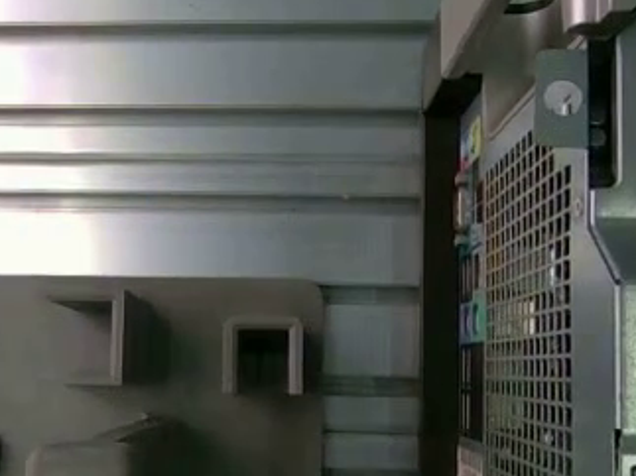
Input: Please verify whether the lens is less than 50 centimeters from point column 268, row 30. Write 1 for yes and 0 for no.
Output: 1
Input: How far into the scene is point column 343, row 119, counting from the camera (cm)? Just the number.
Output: 35.3
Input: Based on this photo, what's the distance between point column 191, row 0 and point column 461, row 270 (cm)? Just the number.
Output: 17.0
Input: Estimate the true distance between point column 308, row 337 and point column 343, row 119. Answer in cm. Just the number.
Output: 9.8
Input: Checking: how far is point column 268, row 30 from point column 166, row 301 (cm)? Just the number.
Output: 13.0
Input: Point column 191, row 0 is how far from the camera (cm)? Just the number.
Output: 35.9
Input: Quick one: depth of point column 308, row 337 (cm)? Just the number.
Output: 33.3
